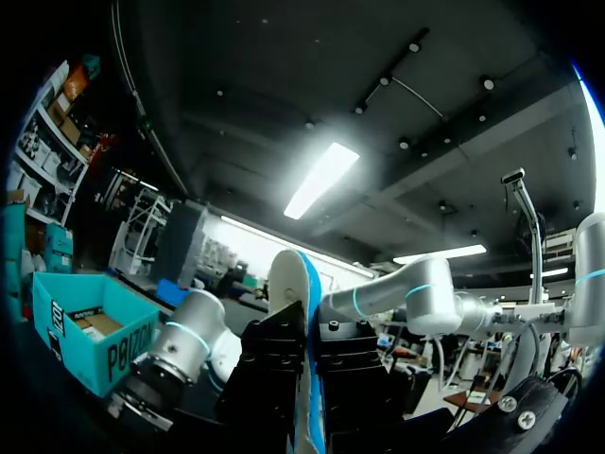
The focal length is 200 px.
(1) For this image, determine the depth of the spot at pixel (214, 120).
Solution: ~2355 mm
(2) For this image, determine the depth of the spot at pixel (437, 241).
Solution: ~3509 mm
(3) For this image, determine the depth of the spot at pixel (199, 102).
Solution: ~2039 mm
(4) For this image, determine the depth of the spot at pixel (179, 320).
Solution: ~278 mm
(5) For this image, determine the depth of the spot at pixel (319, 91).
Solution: ~1655 mm
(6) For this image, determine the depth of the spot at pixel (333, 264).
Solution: ~5162 mm
